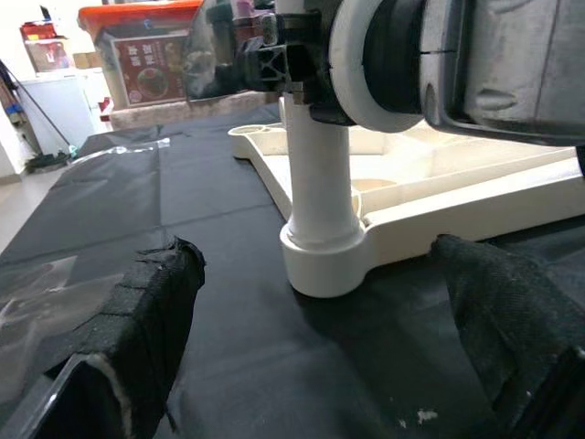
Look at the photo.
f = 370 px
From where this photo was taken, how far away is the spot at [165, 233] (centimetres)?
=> The camera is 34.3 centimetres from the spot at [165, 233].
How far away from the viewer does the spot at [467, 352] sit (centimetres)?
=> The spot at [467, 352] sits about 8.6 centimetres away.
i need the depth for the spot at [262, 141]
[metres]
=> It's about 0.514 metres away.
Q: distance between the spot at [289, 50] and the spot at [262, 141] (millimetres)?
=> 366 millimetres
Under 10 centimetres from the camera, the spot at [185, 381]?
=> Nope
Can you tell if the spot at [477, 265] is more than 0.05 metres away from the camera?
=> Yep
